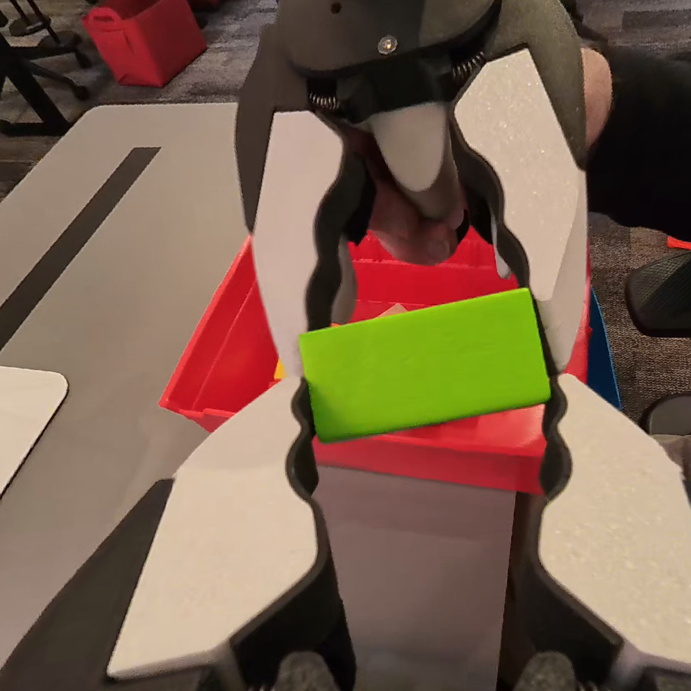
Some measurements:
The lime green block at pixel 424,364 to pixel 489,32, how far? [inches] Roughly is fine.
4
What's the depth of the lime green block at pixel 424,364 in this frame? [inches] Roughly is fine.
5
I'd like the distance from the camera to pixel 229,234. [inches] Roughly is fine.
25
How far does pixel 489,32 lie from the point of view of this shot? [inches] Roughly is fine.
6
